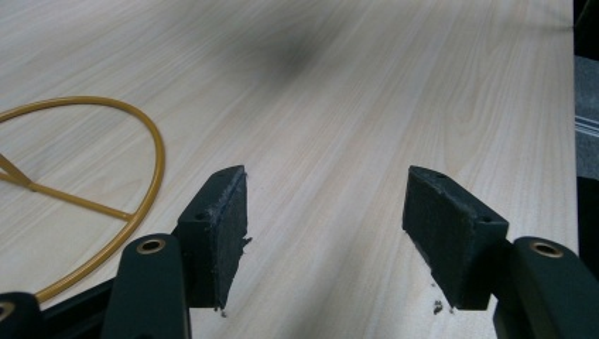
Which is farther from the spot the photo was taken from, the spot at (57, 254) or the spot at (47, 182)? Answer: The spot at (47, 182)
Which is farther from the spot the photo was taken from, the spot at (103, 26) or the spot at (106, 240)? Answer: The spot at (103, 26)
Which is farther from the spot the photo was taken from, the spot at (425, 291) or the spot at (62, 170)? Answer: The spot at (62, 170)
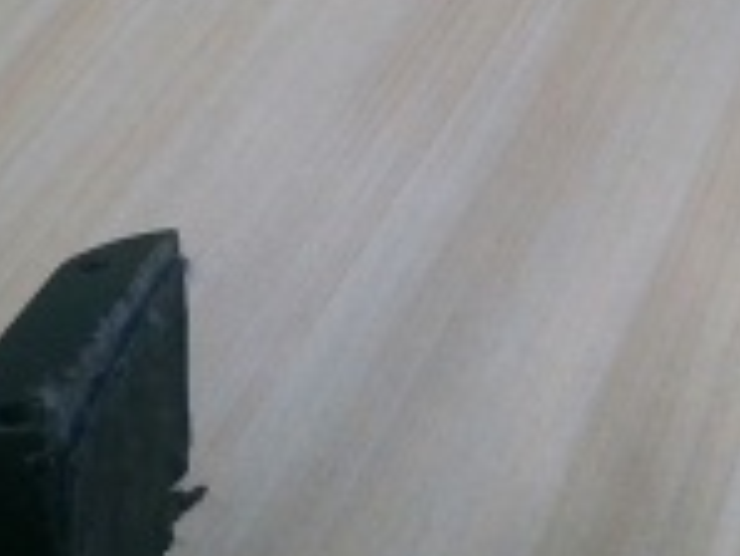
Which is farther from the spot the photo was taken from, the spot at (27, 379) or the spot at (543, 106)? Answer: The spot at (543, 106)
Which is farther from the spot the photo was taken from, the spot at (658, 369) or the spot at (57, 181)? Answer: The spot at (57, 181)
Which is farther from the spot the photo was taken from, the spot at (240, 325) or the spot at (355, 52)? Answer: The spot at (355, 52)
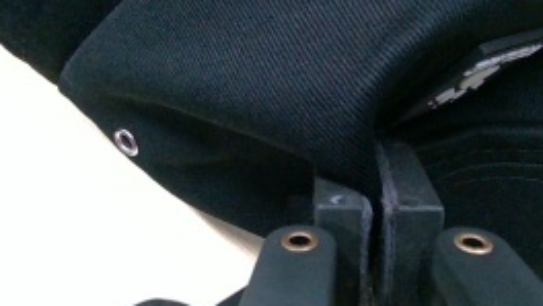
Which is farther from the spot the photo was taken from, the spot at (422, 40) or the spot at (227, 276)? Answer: The spot at (227, 276)
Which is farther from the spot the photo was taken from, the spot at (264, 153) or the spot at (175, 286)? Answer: The spot at (175, 286)
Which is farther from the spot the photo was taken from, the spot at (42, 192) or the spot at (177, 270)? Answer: The spot at (42, 192)
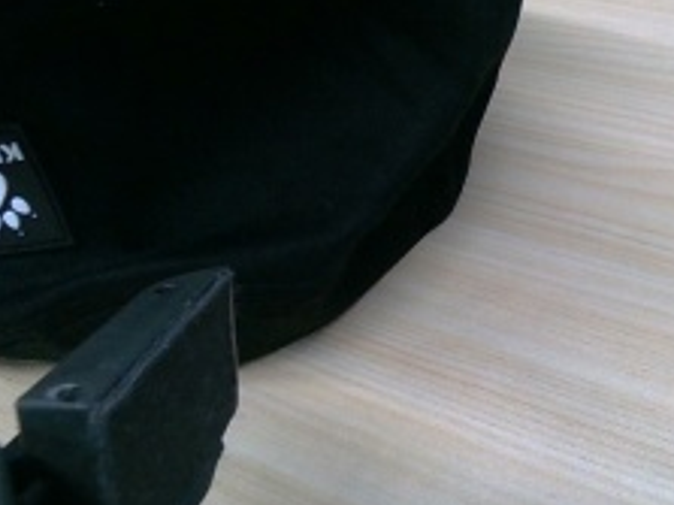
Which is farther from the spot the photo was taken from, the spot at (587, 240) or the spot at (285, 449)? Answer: The spot at (587, 240)
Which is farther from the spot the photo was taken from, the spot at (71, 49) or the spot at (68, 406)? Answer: The spot at (71, 49)
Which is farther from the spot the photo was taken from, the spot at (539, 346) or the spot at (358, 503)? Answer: The spot at (539, 346)
